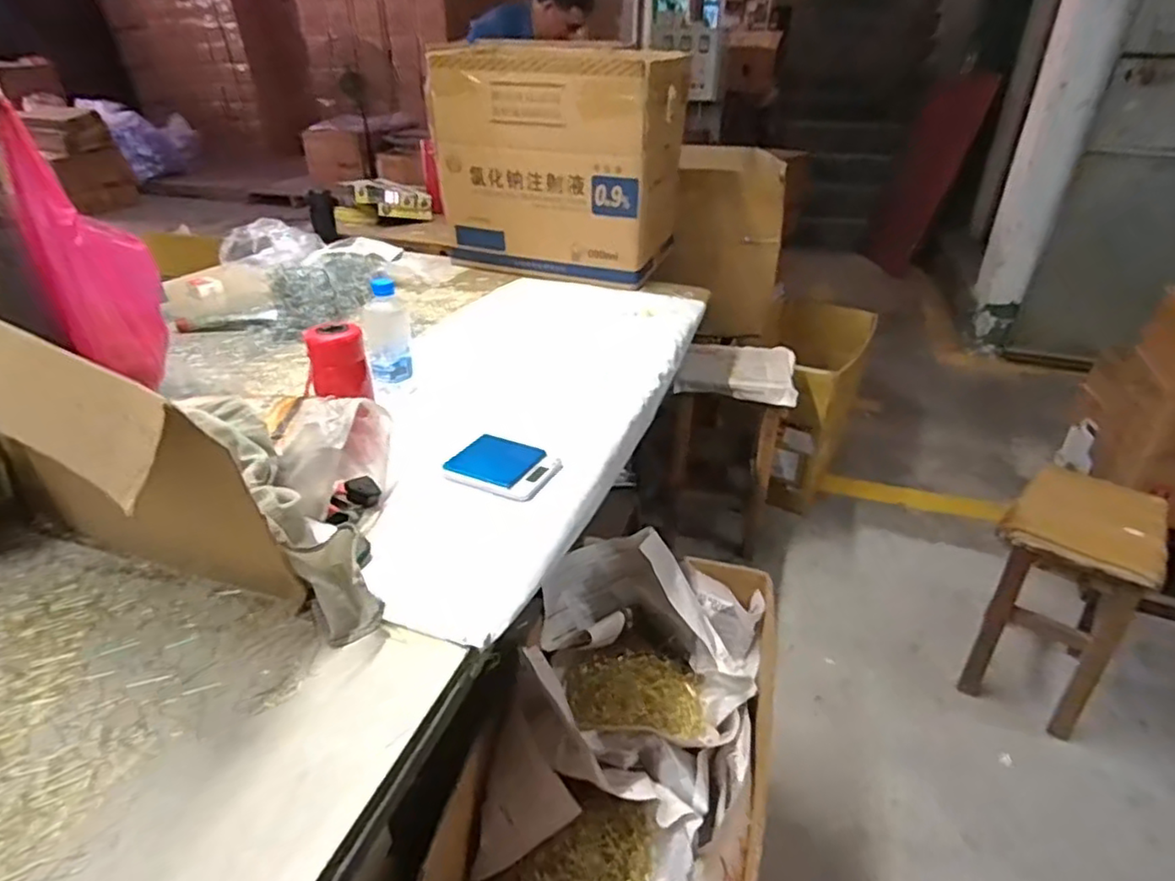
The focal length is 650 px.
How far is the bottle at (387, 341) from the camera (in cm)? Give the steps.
Endpoints: (377, 276), (398, 391)
Actual size ≈ 17.7 cm
Size in pixels = sqrt((398 - 377)^2 + (391 - 276)^2) = 117 px
Distance from the camera = focal length * actual size / size in pixels = 650 * 17.7 / 117 = 98.3 cm
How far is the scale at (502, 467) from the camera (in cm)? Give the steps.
Endpoints: (443, 471), (562, 465)
Actual size ≈ 15.0 cm
Size in pixels = sqrt((562 - 443)^2 + (471 - 465)^2) = 119 px
Distance from the camera = focal length * actual size / size in pixels = 650 * 15.0 / 119 = 81.9 cm
